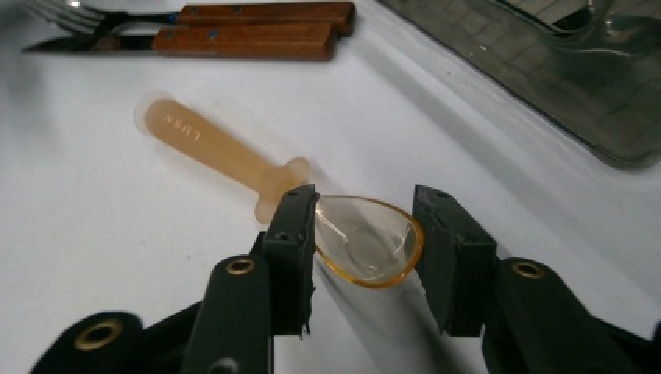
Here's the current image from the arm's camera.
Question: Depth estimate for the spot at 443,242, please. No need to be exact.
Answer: Maybe 7 centimetres.

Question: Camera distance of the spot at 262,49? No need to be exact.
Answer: The spot at 262,49 sits about 16 centimetres away.

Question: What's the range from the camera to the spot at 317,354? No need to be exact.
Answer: It's 10 centimetres away.

